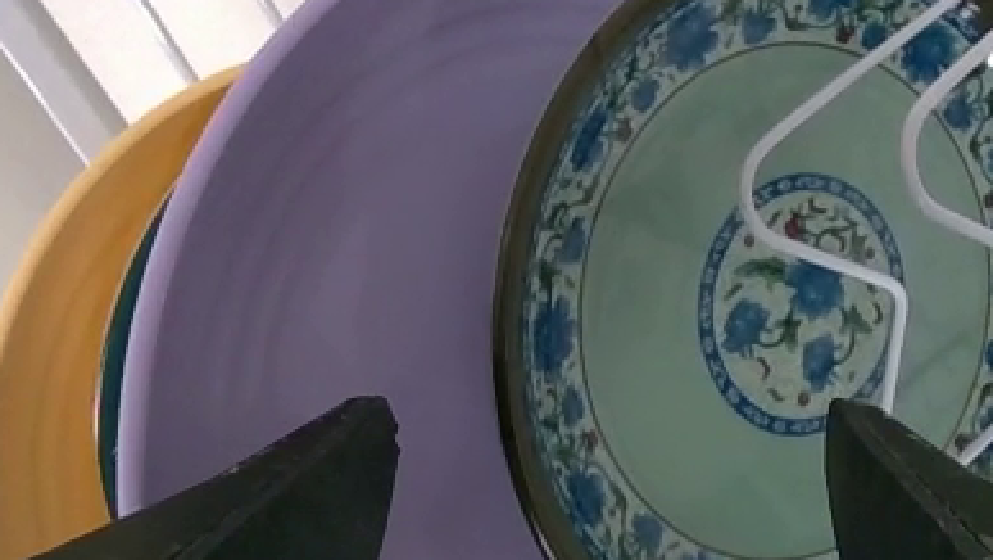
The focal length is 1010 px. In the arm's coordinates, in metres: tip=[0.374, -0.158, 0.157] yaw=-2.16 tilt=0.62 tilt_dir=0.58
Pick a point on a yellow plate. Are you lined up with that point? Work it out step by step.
Yellow plate: at (32, 373)
Where the gripper would land if lowered straight down: (824, 191)
Offset right in the picture ~ -0.120 m
Offset up in the picture ~ -0.027 m
Picture right, in the arm's axes = (cos(yaw), sin(yaw)) = (cos(-2.16), sin(-2.16)) = (-0.556, -0.831)
Picture up, in the arm's axes = (-sin(yaw), cos(yaw)) = (0.831, -0.556)
Move = offset right * picture right + offset up * picture up = -0.120 * (-0.556, -0.831) + (-0.027) * (0.831, -0.556) = (0.044, 0.115) m
New position = tip + move = (0.374, -0.158) + (0.044, 0.115) = (0.418, -0.043) m
Distance to move = sqrt(0.044**2 + 0.115**2) = 0.123 m
Lined up (within 0.02 m)? 0.123 >= 0.02, so no
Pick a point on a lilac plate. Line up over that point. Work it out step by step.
Lilac plate: at (429, 271)
Where the gripper would land if lowered straight down: (824, 191)
Offset right in the picture ~ -0.039 m
Offset up in the picture ~ 0.008 m, ignoring height (the point only appears below the landing spot because of the viewpoint)
Picture right, in the arm's axes = (cos(yaw), sin(yaw)) = (cos(-2.16), sin(-2.16)) = (-0.556, -0.831)
Picture up, in the arm's axes = (-sin(yaw), cos(yaw)) = (0.831, -0.556)
Move = offset right * picture right + offset up * picture up = -0.039 * (-0.556, -0.831) + 0.008 * (0.831, -0.556) = (0.028, 0.028) m
New position = tip + move = (0.374, -0.158) + (0.028, 0.028) = (0.402, -0.130) m
Distance to move = sqrt(0.028**2 + 0.028**2) = 0.040 m
Lined up before moving (within 0.02 m)? 0.040 >= 0.02, so no
